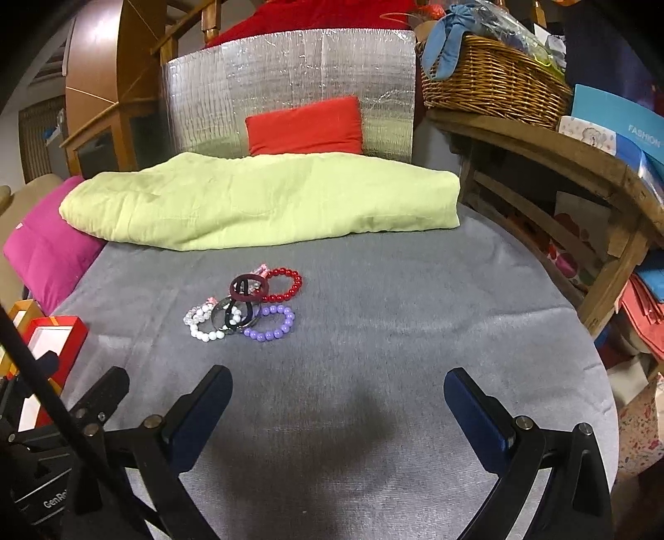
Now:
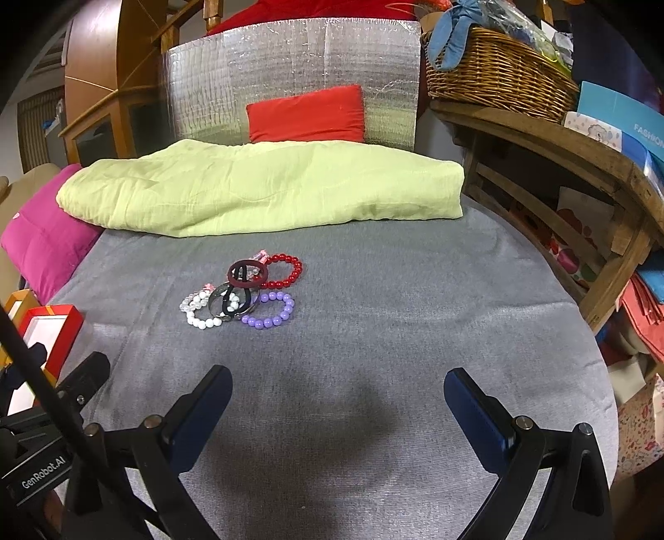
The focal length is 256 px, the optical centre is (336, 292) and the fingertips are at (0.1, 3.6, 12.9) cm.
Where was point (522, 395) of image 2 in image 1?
[519, 401]
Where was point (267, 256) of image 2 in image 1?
[268, 270]
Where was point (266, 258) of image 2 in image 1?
[266, 272]
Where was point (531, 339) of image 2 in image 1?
[529, 345]
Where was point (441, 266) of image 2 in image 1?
[438, 276]
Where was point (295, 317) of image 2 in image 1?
[296, 329]
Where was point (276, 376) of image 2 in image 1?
[277, 387]
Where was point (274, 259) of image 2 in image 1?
[275, 273]
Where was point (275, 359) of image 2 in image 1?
[277, 370]
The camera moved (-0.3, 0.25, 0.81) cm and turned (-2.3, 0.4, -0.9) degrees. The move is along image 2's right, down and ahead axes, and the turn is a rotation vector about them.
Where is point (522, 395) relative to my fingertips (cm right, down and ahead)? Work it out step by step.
In image 1: (519, 401)
Lens distortion: too large to triangulate
Depth by eye ≈ 18.7 cm
Right of the camera ≈ 18.4 cm
Down from the camera ≈ 10.2 cm
From the fingertips = (right, down, depth) - fingertips = (18.4, 10.2, 18.7) - (0.1, 3.6, 12.9) = (18.3, 6.6, 5.8) cm
Between the fingers? no
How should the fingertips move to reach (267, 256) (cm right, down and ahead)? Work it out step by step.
In image 1: (268, 270)
Lens distortion: small
Corrected for the turn = (268, 270) rotated by (2.3, -0.4, 0.9) degrees = (266, 258)
Disparity in y = 258 - 256 = 2 px, too small to triangulate
Depth by eye ≈ 32.1 cm
Right of the camera ≈ -8.9 cm
Down from the camera ≈ -4.7 cm
From the fingertips = (right, down, depth) - fingertips = (-8.9, -4.7, 32.1) - (0.1, 3.6, 12.9) = (-9.0, -8.3, 19.2) cm
Between the fingers? no
